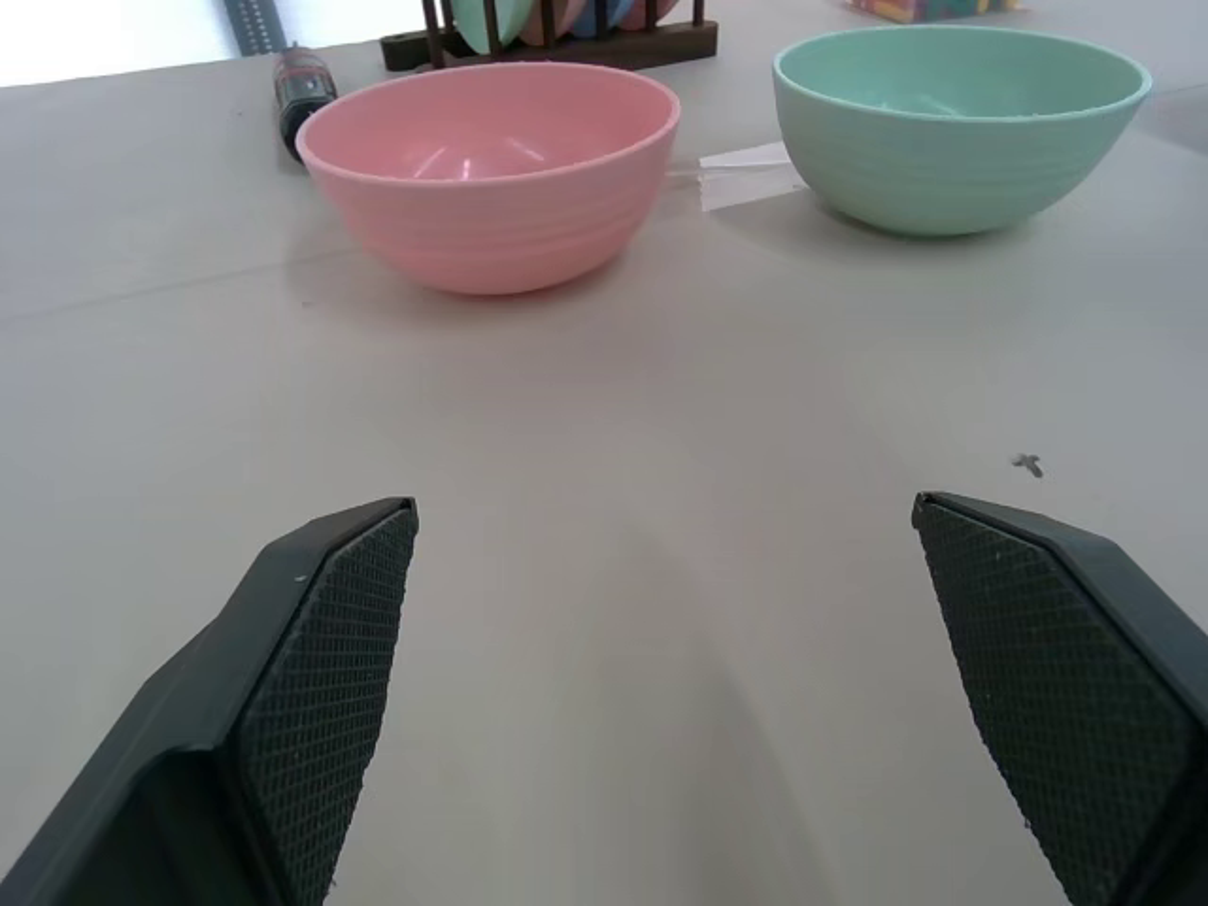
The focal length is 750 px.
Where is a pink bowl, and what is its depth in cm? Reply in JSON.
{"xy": [459, 155], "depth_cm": 34.2}
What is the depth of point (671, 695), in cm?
15.5
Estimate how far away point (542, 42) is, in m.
0.50
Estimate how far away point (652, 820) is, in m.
0.14
